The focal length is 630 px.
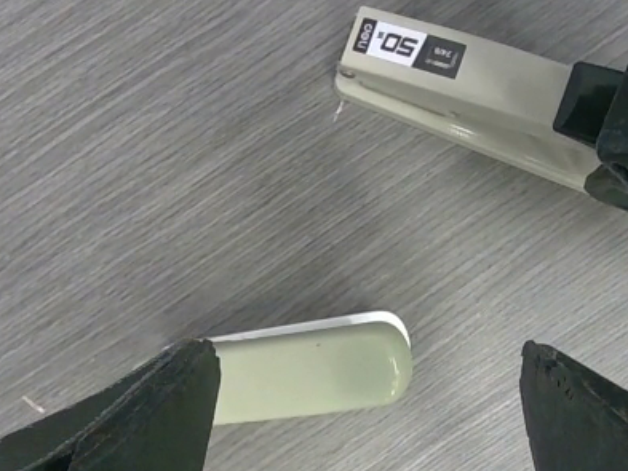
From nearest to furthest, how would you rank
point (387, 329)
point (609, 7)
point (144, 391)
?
point (144, 391)
point (387, 329)
point (609, 7)

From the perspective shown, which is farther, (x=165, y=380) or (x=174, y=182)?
(x=174, y=182)

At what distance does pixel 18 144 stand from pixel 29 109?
0.015m

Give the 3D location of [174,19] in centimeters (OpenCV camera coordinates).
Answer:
(-5.7, -8.9, 27.2)

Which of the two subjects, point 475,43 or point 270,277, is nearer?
point 475,43

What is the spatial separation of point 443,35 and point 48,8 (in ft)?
0.538

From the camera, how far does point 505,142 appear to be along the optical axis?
242 mm

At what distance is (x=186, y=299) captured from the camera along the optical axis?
26.9 centimetres

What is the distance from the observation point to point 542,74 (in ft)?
0.711

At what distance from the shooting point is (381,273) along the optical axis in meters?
0.263

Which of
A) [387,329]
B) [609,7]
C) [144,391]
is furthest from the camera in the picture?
[609,7]

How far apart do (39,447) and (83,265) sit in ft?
0.643

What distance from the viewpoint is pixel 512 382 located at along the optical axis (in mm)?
258

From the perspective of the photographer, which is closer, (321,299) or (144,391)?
(144,391)

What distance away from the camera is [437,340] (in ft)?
0.855

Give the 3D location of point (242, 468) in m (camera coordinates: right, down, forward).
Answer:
(-0.031, 0.100, 0.266)

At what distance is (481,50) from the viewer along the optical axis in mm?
223

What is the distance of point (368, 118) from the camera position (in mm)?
265

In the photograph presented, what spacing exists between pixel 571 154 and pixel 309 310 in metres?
0.124

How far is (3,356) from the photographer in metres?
0.274

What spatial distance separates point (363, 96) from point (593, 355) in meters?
0.147

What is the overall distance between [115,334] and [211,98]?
10.7 cm

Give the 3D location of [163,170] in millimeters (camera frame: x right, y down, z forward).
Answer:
(-62, -27, 271)
